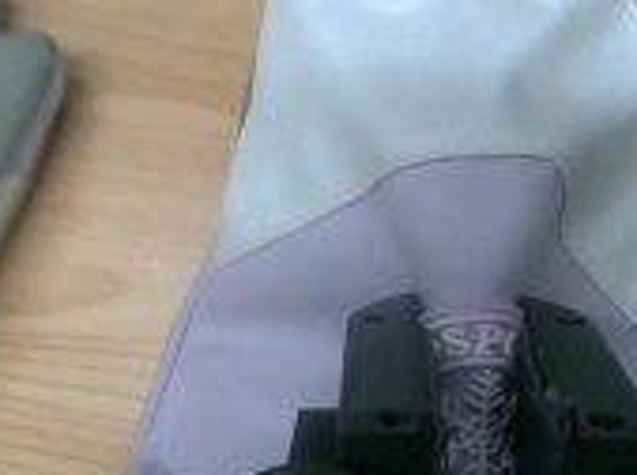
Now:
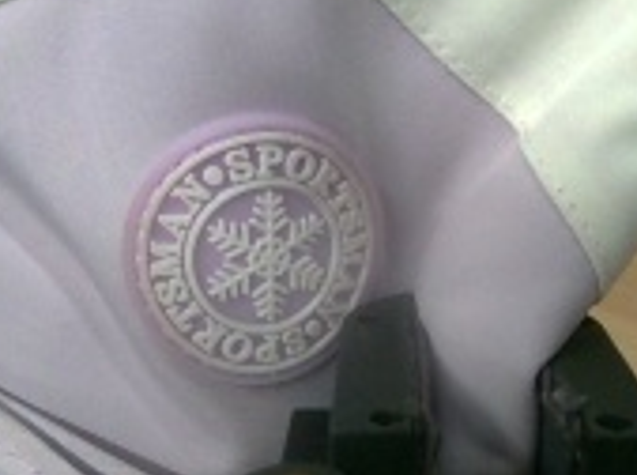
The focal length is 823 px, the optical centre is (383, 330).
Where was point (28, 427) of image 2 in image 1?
out of view
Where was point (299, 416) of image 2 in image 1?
moved
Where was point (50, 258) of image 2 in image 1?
out of view
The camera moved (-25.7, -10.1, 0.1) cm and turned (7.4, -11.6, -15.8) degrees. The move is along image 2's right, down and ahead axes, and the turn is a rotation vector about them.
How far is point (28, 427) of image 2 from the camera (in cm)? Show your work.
Match in image 1: out of view, so can't triangulate
Depth ≈ 8.6 cm
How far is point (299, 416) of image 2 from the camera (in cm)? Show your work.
Match in image 1: it moved, so can't triangulate
Depth ≈ 9.0 cm
